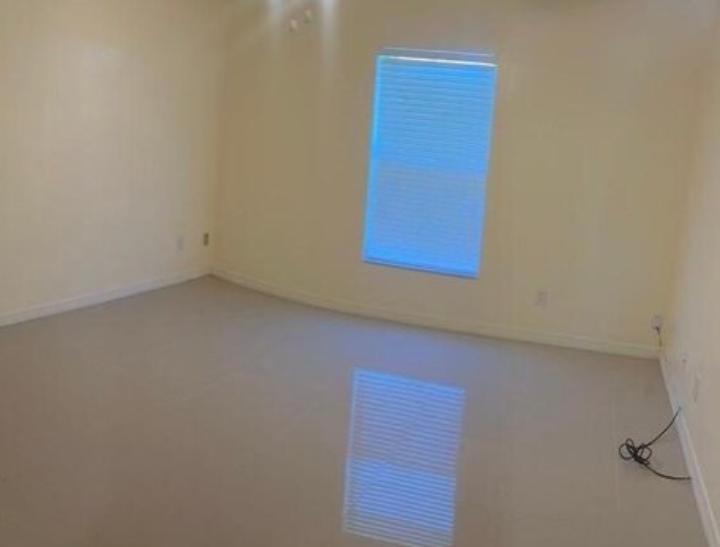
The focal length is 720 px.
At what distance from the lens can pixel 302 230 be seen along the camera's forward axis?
18.0 ft

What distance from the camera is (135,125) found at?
16.5 feet

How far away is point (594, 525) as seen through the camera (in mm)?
2805

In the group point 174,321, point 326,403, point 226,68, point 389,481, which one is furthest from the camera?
point 226,68

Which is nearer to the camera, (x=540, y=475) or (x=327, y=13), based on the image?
(x=540, y=475)

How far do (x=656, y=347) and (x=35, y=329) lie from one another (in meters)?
4.02

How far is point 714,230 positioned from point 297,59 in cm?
313

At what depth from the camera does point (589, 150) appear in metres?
4.78

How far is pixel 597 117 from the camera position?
15.5 ft

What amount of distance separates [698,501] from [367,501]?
1350mm

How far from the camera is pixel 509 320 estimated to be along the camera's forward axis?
5.12 m

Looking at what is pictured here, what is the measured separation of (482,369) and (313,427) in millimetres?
1446

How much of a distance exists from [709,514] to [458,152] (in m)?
2.80

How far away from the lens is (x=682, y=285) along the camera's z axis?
14.0 feet

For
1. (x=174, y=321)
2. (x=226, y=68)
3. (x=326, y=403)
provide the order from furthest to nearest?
(x=226, y=68)
(x=174, y=321)
(x=326, y=403)

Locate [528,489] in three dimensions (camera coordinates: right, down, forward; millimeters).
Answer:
(681, 878, 3034)

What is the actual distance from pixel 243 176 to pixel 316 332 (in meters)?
1.60

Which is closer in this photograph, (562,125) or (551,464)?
(551,464)

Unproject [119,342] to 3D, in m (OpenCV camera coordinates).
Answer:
(-1.47, 0.42, 4.28)

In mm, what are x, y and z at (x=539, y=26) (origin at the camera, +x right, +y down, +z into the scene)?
(1172, -1625, 4734)

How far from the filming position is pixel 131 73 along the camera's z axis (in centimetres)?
490

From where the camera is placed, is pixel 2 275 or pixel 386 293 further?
pixel 386 293

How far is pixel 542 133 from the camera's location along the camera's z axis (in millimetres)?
4840
